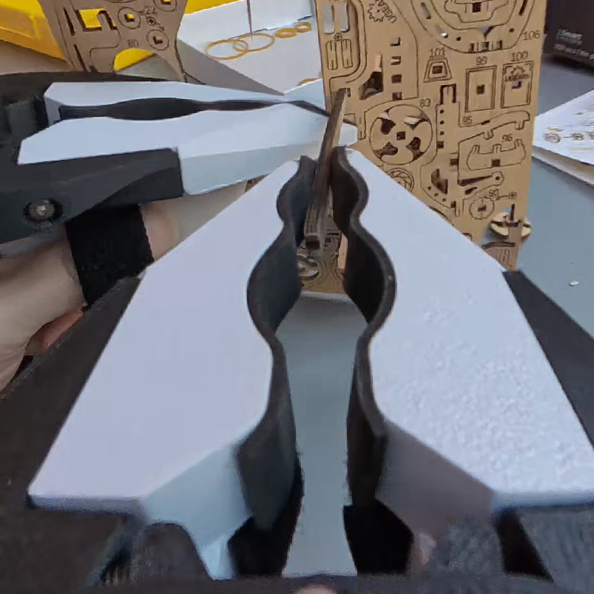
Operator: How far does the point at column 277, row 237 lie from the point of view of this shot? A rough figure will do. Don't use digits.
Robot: Ten centimetres
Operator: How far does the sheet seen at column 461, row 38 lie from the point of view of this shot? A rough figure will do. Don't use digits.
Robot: Seventeen centimetres
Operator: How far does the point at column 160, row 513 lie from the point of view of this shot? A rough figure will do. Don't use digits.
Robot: Seven centimetres
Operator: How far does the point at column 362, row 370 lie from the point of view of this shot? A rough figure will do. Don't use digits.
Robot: Eight centimetres
